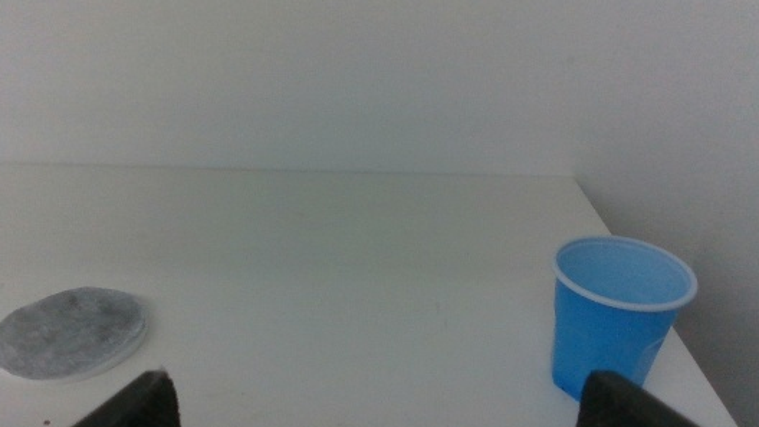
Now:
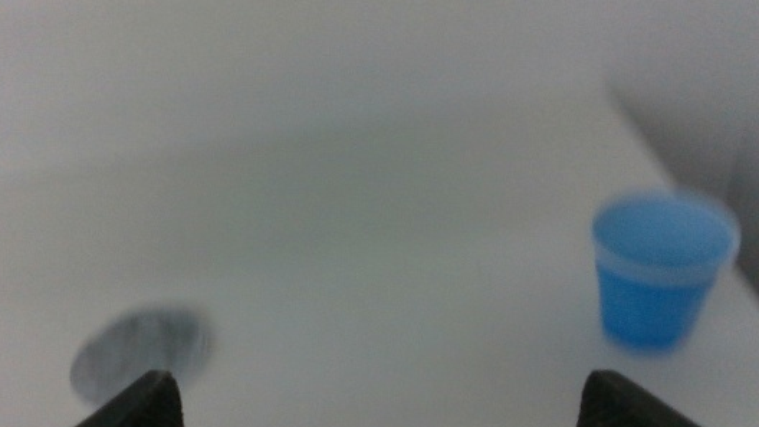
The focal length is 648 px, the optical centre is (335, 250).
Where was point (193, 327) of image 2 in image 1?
[134, 311]
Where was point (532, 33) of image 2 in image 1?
[513, 116]
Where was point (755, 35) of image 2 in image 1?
[718, 155]
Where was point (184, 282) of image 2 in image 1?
[135, 275]
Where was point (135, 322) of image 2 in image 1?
[75, 301]
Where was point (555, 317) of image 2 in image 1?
[510, 353]
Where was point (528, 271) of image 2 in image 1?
[487, 311]
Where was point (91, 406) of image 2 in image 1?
[6, 371]
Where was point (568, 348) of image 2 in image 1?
[520, 382]
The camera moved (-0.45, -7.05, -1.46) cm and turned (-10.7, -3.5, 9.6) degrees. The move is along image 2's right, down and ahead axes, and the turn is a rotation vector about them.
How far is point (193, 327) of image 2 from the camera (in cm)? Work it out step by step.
In image 1: (134, 311)
Lens distortion: small
With the camera's turn undone = (134, 311) rotated by (10.7, 3.5, -9.6) degrees = (180, 219)
Parallax in y = 219 - 327 = -108 px
Pixels from centre = 219 - 250 = -31 px
Depth = (focal length * move down - pixels from centre * move ahead) / parallax = (648 * (-7.05) - (-31) * (-1.46)) / (-108) = (-4568.4 - 45.26) / (-108) = -4613.66 / (-108) = 42.7 cm
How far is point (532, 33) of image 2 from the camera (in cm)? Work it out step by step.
In image 1: (513, 116)
Lens distortion: small
With the camera's turn undone = (513, 116) rotated by (10.7, 3.5, -9.6) degrees = (531, -55)
Parallax in y = -55 - 33 = -88 px
Pixels from centre = -55 - 250 = -305 px
Depth = (focal length * move down - pixels from centre * move ahead) / parallax = (648 * (-7.05) - (-305) * (-1.46)) / (-88) = (-4568.4 - 445.3) / (-88) = -5013.7 / (-88) = 57.0 cm
